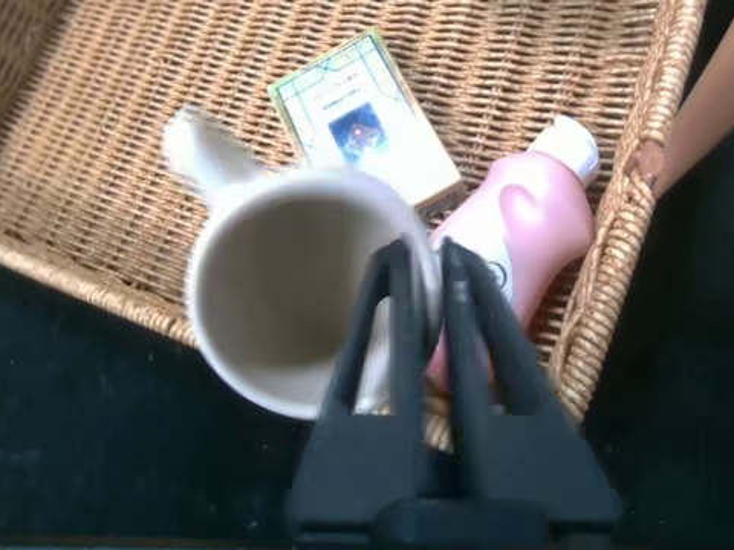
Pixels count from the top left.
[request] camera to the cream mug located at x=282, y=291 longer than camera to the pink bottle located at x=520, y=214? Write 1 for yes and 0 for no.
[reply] 0
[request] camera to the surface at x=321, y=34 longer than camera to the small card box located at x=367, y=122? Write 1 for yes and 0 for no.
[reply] 1
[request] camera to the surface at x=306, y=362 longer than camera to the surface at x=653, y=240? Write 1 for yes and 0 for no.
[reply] 0
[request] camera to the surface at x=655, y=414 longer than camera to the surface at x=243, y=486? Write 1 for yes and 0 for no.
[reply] 0
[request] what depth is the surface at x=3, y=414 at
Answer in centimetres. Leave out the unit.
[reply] 27.3
